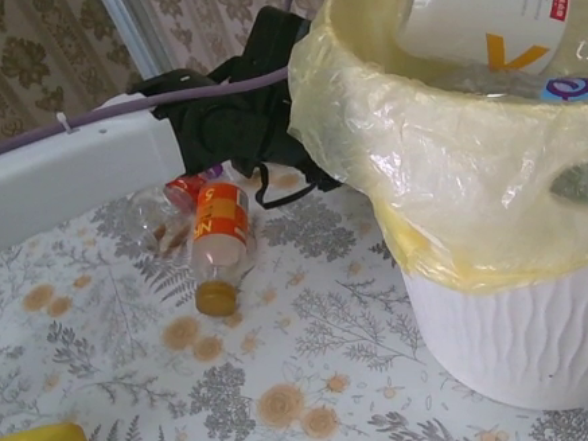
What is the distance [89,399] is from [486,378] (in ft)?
1.247

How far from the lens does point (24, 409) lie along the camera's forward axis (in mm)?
542

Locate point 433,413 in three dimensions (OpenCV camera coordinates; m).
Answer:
(0.115, 0.159, 0.417)

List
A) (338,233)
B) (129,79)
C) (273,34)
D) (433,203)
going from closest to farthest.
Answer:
(433,203) → (273,34) → (338,233) → (129,79)

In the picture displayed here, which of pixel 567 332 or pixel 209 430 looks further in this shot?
pixel 209 430

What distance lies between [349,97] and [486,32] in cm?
14.5

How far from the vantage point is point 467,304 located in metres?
0.311

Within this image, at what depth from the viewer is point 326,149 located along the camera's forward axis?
266 mm

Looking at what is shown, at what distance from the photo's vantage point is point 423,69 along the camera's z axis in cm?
36.3

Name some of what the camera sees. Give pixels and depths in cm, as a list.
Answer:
- bin (557, 315): 28.7 cm

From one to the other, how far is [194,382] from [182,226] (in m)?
0.230

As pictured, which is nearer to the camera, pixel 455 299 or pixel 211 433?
pixel 455 299

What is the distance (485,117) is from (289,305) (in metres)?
0.375

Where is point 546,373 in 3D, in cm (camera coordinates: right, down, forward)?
(17.4, 10.5, 34.1)

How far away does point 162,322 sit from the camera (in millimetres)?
575

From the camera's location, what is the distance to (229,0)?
2.471 feet

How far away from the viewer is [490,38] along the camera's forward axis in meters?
0.330

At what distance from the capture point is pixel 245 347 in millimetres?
519
